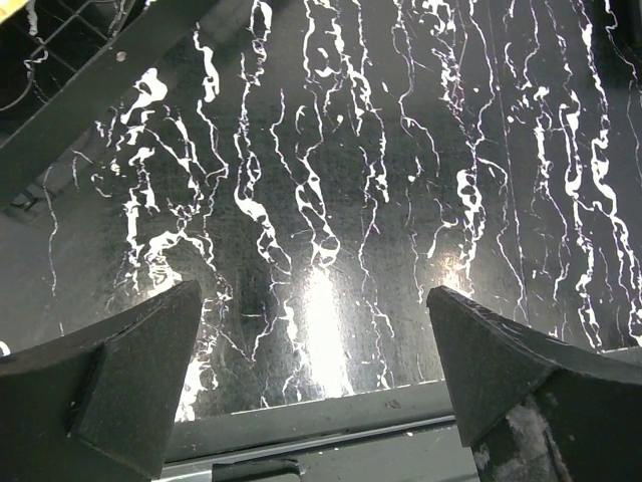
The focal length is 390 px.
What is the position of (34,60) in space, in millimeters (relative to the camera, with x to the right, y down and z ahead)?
(-239, -153, 321)

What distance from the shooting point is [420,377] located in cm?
36.5

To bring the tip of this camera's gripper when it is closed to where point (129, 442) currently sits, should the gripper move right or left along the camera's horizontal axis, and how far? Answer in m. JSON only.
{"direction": "left", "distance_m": 0.044}

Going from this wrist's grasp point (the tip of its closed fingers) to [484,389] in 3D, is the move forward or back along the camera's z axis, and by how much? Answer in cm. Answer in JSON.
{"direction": "back", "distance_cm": 4.5}

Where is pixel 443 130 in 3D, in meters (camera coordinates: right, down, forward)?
(0.123, -0.116, 0.396)

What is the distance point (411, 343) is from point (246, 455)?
17.7 centimetres

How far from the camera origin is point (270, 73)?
364 millimetres

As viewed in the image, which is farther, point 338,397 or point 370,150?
point 370,150

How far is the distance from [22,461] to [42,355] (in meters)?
0.020

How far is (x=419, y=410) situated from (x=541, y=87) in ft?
1.200

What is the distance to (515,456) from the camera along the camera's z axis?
88mm

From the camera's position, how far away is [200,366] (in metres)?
0.327

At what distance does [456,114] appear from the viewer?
401 mm

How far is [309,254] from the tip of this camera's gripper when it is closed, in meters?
0.206

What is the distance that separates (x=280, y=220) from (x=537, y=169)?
0.281 m

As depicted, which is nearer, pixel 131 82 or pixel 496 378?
pixel 496 378

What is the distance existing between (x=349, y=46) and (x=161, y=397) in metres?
0.370

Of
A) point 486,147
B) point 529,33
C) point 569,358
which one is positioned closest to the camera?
point 569,358

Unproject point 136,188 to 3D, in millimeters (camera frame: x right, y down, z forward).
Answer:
(-157, -48, 330)

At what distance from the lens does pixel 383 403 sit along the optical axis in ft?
1.178

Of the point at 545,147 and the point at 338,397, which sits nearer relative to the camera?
the point at 338,397

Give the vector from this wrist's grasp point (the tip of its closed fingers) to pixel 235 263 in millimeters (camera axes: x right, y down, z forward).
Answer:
(-74, -3, 192)

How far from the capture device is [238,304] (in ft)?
1.109

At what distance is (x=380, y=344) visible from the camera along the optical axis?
36.1 centimetres

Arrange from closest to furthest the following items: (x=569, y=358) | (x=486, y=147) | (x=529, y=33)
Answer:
(x=569, y=358) → (x=486, y=147) → (x=529, y=33)

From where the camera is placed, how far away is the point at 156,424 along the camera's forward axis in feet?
0.355

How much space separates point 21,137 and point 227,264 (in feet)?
0.552
